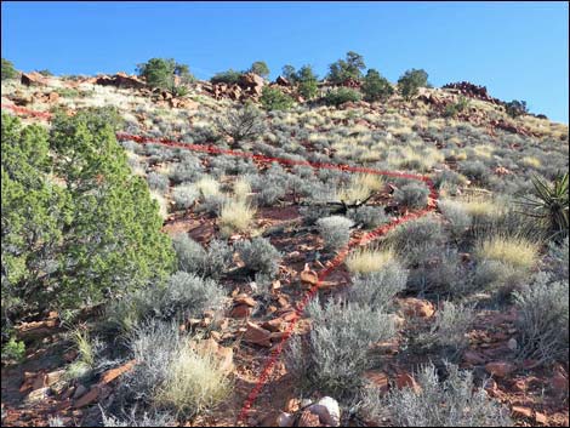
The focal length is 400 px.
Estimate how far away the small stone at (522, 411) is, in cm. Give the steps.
Edge pixels: (511, 409), (532, 413)
True span ≈ 15.1 cm
Span in the image = √((532 - 511)² + (413 - 409)²) = 21 px
Distance from the camera = focal length · true span / span in the image = 400 · 15.1 / 21 = 287.6 cm
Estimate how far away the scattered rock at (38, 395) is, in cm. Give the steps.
Edge pixels: (24, 400), (49, 391)
True span ≈ 21.3 cm
Span in the image = √((49 - 24)² + (400 - 391)²) = 27 px
Distance from the camera = focal length · true span / span in the image = 400 · 21.3 / 27 = 315.6 cm
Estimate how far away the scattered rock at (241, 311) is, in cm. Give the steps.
Edge pixels: (230, 311), (252, 310)
True span ≈ 24.8 cm
Span in the image = √((252 - 230)² + (311 - 310)²) = 22 px
Distance from the camera = focal length · true span / span in the image = 400 · 24.8 / 22 = 450.9 cm
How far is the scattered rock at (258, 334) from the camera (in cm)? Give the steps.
Edge pixels: (244, 331), (271, 342)
True span ≈ 28.9 cm
Span in the image = √((271 - 244)² + (342 - 331)²) = 29 px
Distance from the camera = focal length · true span / span in the image = 400 · 28.9 / 29 = 398.6 cm
